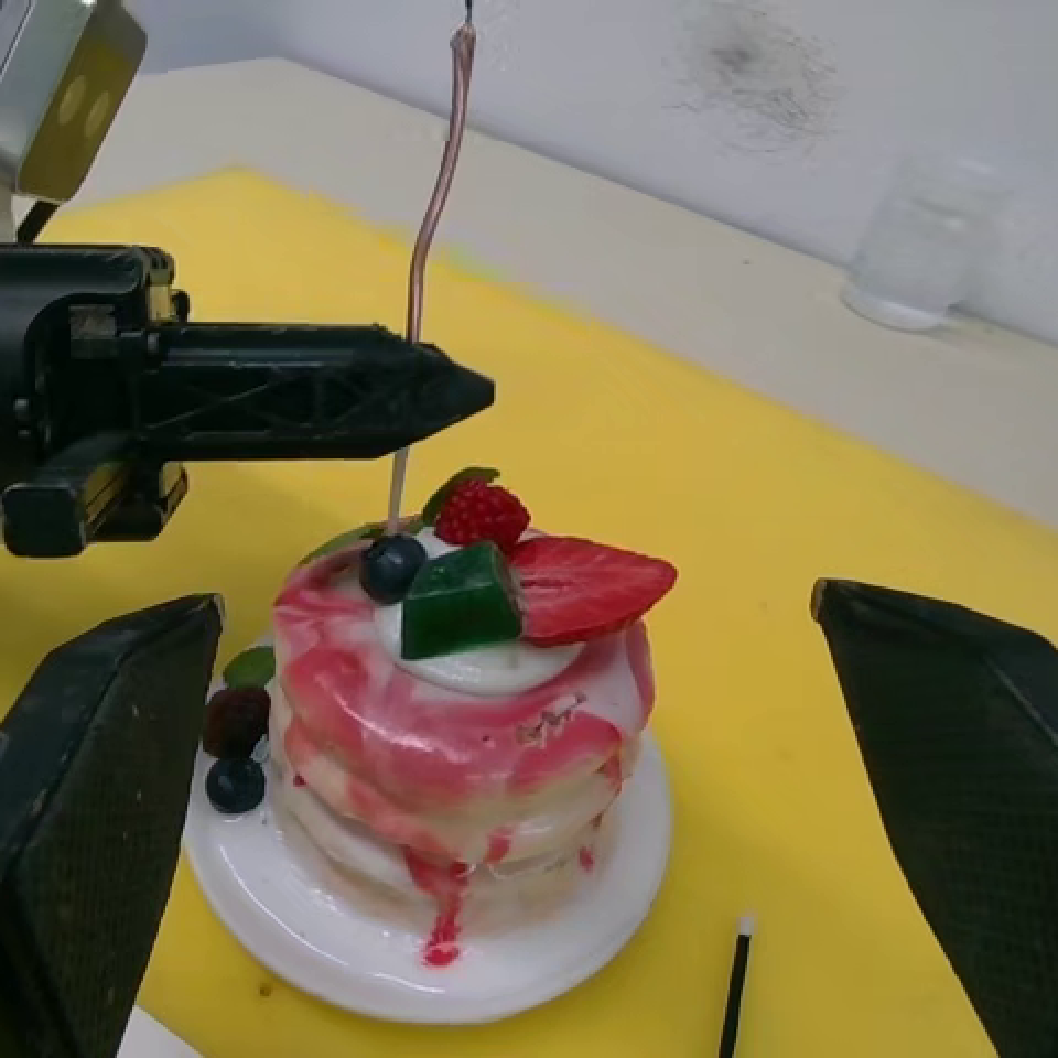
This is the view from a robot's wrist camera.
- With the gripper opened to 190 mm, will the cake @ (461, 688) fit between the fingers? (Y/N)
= Y.
